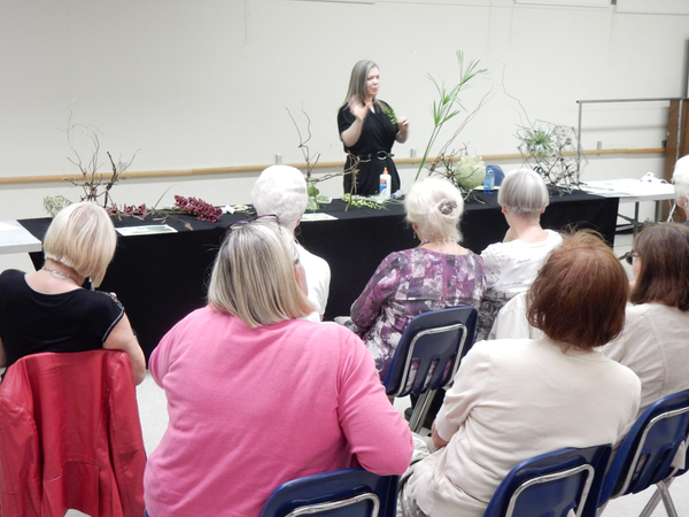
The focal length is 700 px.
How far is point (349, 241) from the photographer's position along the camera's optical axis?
3.85 meters

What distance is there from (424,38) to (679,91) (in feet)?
10.8

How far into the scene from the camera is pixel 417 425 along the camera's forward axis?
2.67 meters

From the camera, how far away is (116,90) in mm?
5125

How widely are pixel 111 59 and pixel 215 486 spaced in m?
4.36

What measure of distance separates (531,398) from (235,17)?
4.68 metres

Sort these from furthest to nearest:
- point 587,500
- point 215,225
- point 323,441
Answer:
point 215,225 → point 587,500 → point 323,441

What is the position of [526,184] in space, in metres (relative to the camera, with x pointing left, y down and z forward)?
(-0.76, -0.31, 2.94)

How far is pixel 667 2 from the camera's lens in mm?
7430

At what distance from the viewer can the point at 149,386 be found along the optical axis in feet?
11.6

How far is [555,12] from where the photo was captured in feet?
22.5

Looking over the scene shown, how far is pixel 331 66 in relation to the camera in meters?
5.87

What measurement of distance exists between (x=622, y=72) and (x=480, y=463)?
22.5ft

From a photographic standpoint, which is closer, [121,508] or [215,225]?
[121,508]

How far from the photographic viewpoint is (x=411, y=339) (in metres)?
2.31

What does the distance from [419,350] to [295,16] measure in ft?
13.1

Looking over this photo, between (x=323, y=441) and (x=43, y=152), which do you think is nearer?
(x=323, y=441)

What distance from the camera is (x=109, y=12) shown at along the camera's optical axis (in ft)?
16.4

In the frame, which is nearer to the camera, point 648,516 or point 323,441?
point 323,441

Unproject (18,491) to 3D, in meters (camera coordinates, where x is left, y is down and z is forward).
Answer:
(0.87, 0.62, 1.88)

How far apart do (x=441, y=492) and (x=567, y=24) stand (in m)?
6.40

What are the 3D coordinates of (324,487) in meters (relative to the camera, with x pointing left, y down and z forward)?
(0.04, 0.44, 1.36)

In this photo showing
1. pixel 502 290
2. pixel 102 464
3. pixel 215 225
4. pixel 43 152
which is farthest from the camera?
pixel 43 152
